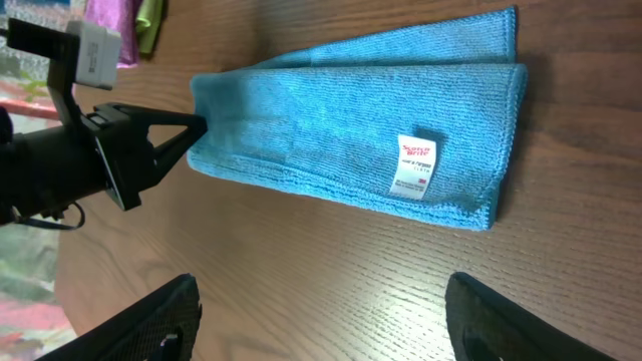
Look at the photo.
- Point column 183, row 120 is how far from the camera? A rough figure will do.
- 291mm.
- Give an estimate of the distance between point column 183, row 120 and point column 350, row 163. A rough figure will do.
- 168mm.
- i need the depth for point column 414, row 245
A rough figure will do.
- 202mm.
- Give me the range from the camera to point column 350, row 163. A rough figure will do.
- 212mm.
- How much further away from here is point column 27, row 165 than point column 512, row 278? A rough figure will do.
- 43mm.
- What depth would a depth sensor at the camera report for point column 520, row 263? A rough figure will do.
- 164mm.
